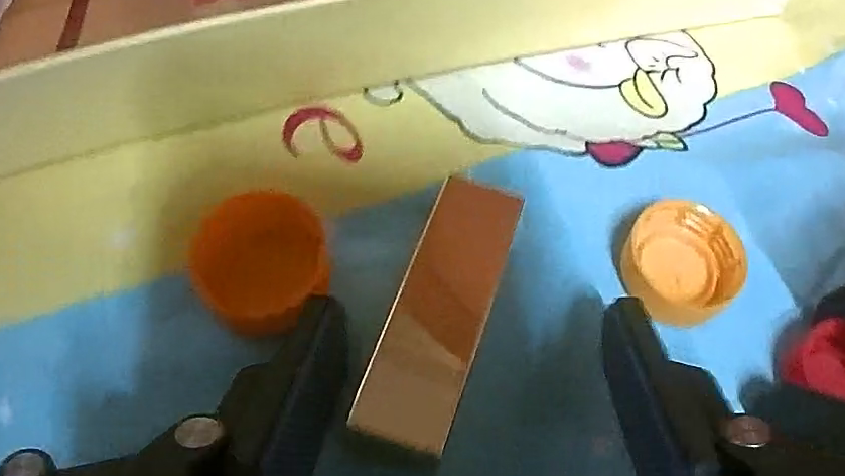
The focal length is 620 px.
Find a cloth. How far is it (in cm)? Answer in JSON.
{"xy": [18, 266], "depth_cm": 11.7}
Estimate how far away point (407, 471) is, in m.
0.11
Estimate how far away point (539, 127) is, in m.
0.17
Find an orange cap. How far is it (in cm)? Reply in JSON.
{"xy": [257, 258], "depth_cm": 12.7}
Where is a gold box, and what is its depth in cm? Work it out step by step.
Position in the image: (441, 317)
Edges: (394, 300), (483, 331)
Size in the image = √((483 − 394)² + (331 − 300)²) = 94 px
Actual size ≈ 1.8 cm
Depth = focal length × actual size / size in the image = 620 × 1.8 / 94 = 11.9 cm
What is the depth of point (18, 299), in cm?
11.2
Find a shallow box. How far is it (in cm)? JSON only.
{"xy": [330, 65], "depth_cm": 15.7}
